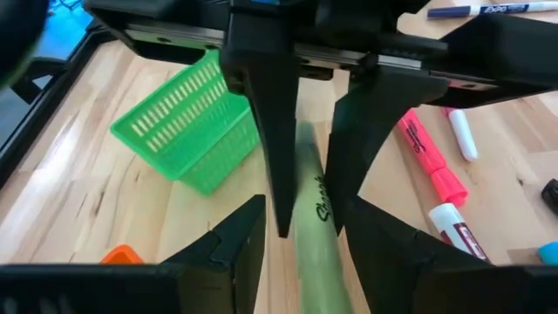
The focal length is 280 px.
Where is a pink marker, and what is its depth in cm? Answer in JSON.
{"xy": [452, 192], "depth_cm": 20.6}
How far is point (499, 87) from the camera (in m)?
0.127
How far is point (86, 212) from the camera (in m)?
0.283
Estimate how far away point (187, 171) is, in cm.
22.1
